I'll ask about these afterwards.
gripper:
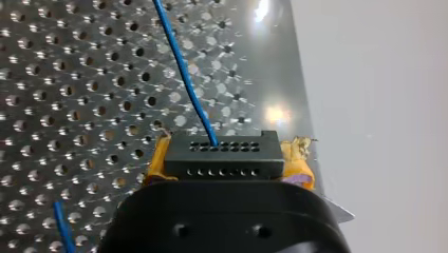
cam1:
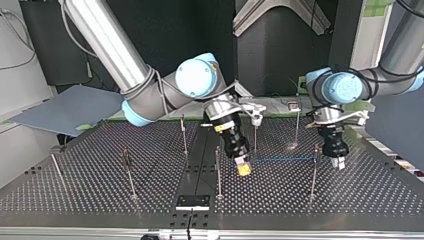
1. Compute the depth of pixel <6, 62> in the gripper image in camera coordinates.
256 millimetres.
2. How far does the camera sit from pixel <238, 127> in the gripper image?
287 millimetres.
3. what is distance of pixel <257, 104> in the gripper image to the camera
288 millimetres.
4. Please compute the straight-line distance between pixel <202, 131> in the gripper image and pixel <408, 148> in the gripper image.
209 millimetres.
